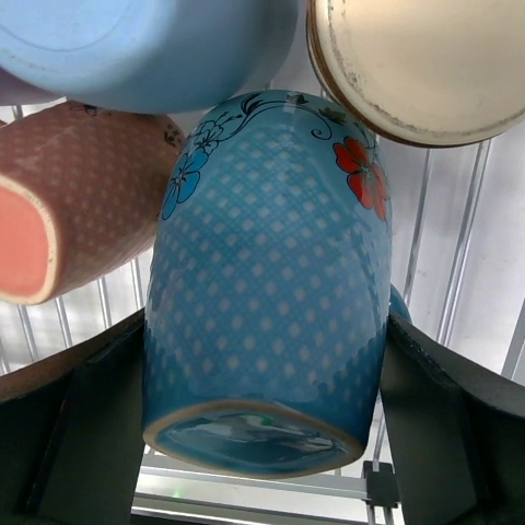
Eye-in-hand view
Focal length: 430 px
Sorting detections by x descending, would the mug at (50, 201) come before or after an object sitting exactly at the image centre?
after
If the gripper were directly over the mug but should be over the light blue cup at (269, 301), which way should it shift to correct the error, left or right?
right
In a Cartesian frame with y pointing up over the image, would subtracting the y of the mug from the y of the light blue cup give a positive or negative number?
negative
